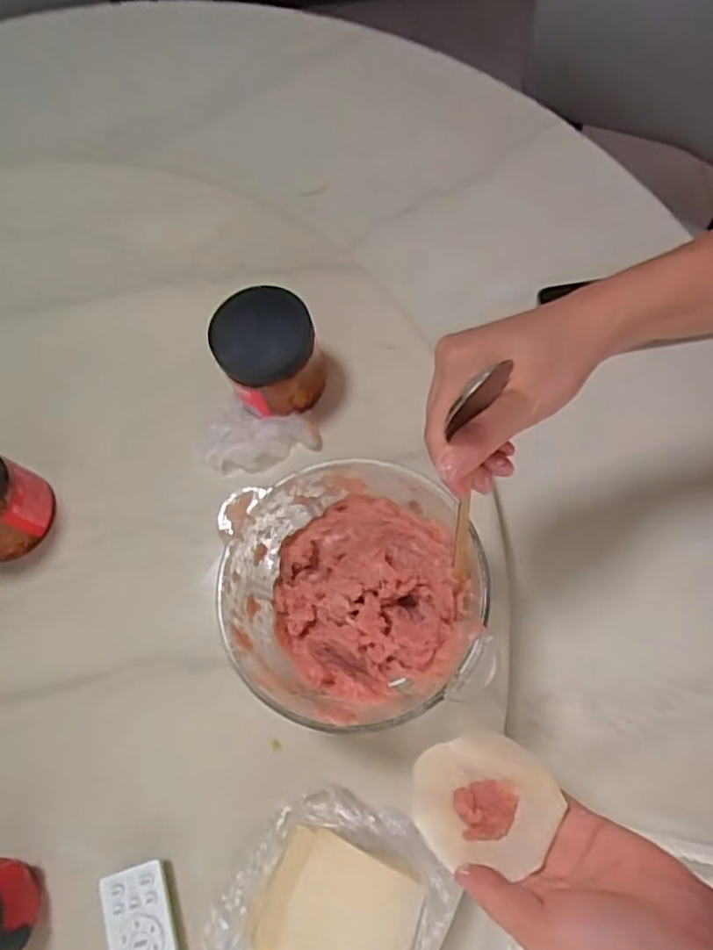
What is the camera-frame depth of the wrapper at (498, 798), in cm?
35.4
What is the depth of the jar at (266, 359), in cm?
54.5
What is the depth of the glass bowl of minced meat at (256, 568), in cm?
44.9
